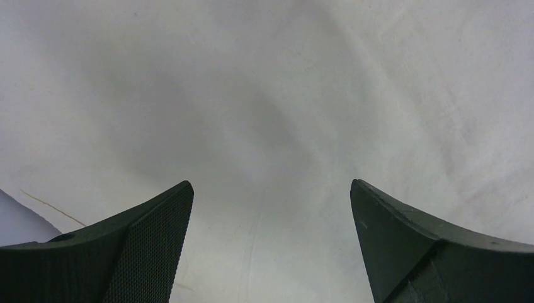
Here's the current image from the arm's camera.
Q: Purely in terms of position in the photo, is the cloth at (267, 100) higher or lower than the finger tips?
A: Higher
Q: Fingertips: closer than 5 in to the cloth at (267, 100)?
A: Yes
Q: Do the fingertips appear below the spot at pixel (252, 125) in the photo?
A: Yes
